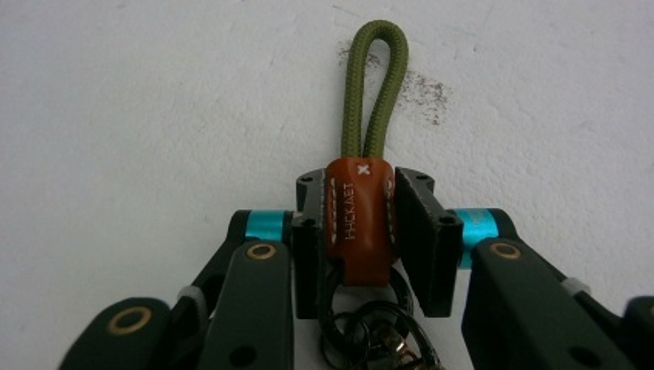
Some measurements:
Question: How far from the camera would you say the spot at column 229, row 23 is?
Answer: 15.0 cm

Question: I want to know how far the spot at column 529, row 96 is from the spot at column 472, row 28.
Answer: 4.1 cm

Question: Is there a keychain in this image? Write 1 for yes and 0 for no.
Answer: 1

